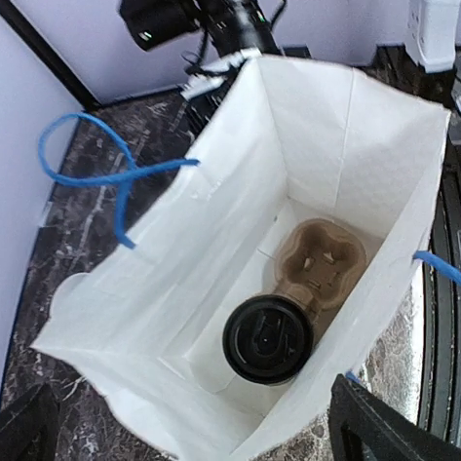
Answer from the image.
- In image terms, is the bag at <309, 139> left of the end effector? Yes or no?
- no
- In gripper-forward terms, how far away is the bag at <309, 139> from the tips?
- 23.9 cm
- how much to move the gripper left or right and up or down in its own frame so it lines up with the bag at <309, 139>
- right: 11.2 cm / up: 4.4 cm
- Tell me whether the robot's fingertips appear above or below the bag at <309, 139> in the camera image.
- below
